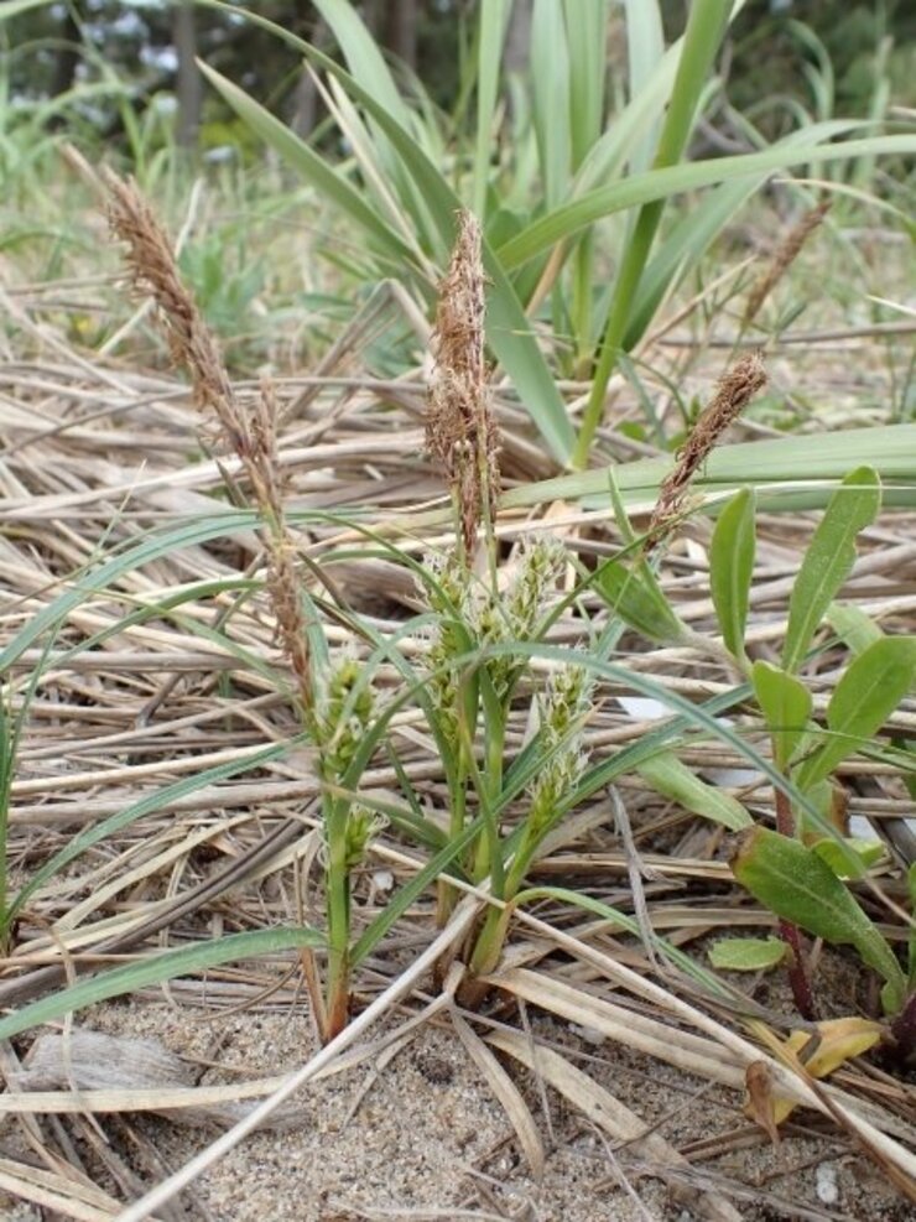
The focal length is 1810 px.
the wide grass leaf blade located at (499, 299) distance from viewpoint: 33 cm
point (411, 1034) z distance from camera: 24 cm
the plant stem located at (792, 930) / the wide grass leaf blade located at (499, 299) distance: 14 cm
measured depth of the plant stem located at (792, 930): 25 cm
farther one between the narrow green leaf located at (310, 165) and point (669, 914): the narrow green leaf located at (310, 165)
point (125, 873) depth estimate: 27 cm
